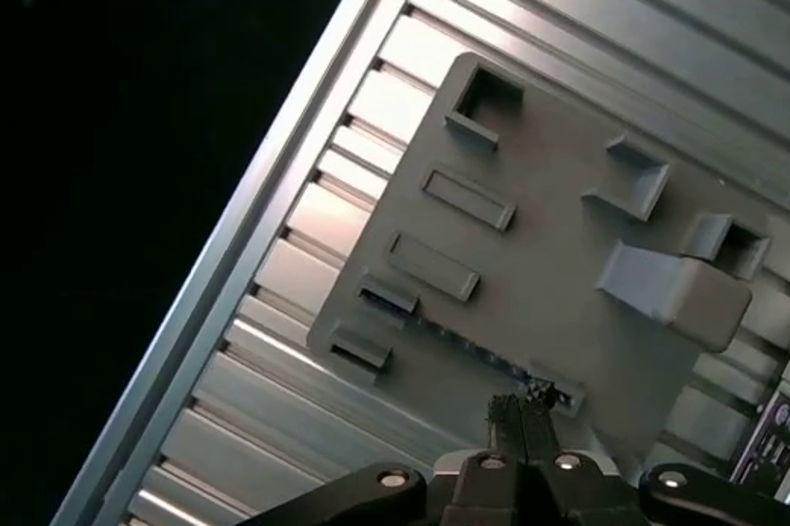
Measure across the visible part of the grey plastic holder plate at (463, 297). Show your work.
True size ≈ 21.6 cm
Edge pixels: (384, 195), (692, 363)
Size in pixels = √((692 − 384)² + (363 − 195)²) = 351 px
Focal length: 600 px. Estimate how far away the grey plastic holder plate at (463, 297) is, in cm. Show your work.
Distance = focal length × true size / size in pixels = 600 × 21.6 / 351 = 36.9 cm
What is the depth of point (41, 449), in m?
1.162
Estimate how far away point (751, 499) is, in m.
0.104
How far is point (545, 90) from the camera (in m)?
0.371
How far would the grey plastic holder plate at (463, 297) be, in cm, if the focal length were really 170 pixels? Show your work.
Distance = focal length × true size / size in pixels = 170 × 21.6 / 351 = 10.5 cm
